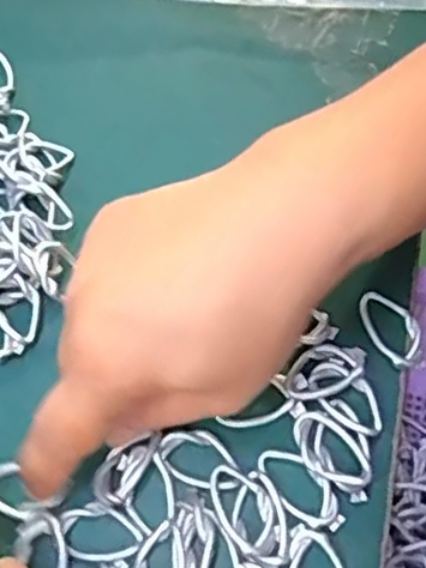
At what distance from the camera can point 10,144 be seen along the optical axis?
32.1 cm

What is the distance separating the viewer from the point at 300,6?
34.9 cm

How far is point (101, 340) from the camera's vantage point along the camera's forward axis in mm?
219

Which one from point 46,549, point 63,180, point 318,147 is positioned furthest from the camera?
point 63,180

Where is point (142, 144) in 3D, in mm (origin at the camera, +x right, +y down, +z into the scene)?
(-33, -65, 326)

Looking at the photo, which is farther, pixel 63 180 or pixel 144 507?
pixel 63 180

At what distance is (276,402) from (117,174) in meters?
0.120

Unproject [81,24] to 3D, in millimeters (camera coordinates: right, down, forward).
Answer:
(-67, -133, 353)

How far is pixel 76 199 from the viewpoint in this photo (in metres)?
0.317

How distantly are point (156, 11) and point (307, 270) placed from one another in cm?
19.4

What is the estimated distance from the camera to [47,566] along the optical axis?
0.872 ft

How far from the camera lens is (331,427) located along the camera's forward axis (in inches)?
10.95

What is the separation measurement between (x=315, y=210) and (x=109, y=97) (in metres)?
0.158

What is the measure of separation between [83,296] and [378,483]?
128 mm

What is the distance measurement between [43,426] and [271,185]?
107mm

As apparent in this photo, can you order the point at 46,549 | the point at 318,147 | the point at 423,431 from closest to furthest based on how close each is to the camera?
the point at 318,147 → the point at 46,549 → the point at 423,431

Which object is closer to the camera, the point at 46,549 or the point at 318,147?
the point at 318,147

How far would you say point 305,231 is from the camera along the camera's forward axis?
21.6 cm

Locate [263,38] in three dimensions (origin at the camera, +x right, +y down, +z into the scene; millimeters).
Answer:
(25, -121, 346)

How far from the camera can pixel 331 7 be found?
1.141ft

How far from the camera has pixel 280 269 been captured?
21.7cm

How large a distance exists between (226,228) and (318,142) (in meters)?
0.046

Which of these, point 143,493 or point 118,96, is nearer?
point 143,493
